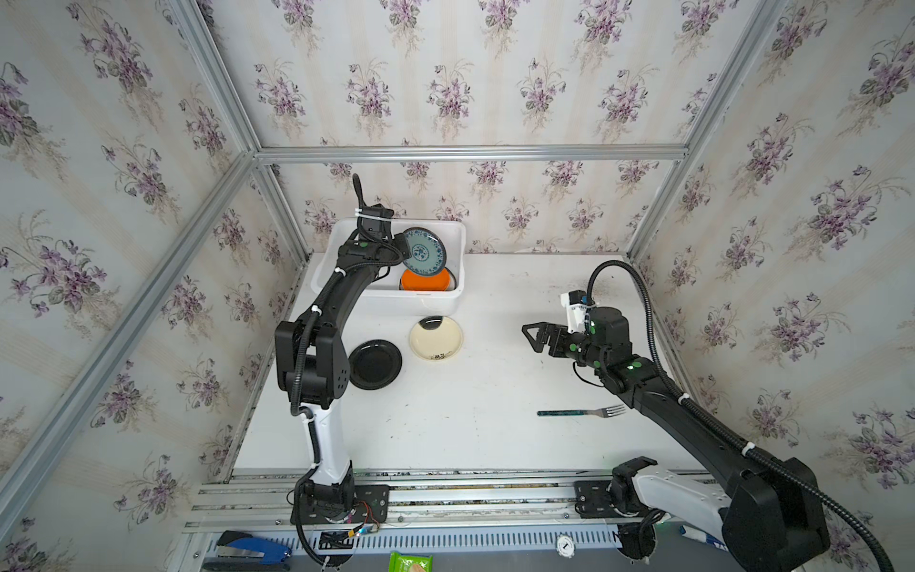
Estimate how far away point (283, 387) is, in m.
0.539
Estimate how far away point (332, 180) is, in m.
1.099
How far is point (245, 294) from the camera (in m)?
0.948
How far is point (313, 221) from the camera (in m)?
1.190
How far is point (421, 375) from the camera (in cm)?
95.0
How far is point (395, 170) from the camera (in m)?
1.079
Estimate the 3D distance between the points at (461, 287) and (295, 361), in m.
0.508
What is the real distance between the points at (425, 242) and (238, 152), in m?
0.542
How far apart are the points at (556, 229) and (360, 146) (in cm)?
69.9
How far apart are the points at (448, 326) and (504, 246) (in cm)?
40.3
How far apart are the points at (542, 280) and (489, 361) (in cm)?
36.2
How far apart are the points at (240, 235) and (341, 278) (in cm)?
52.0
